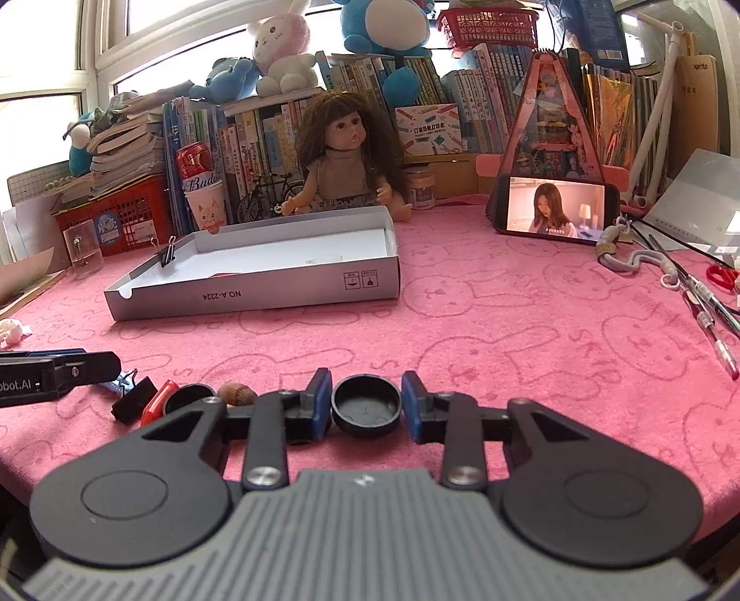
how far away is the point at (579, 324) from the camera in this shot
(Unit: centimeters) Don't use digits.
Answer:
Twenty-one centimetres
What depth does the camera see the point at (591, 164) at (centimeters)? Don't use digits.
Answer:
Thirty-five centimetres
For this image, determine the depth of the point at (140, 44). (Unit: centimeters) Don't use digits.
Answer:
Sixty-four centimetres
For this image, determine the depth of the point at (644, 295). (Unit: centimeters) Don't use digits.
Answer:
Twenty-three centimetres
How far does the point at (225, 129) lie from the point of view of this shot (centimeters)? Don't use digits.
Answer:
Sixty-one centimetres
How much distance separates the camera from the point at (137, 533) (centimeters)? Don't use digits.
Answer:
Three centimetres
Camera distance of the point at (446, 525) (centimeters)? Don't use digits.
Answer:
Four centimetres
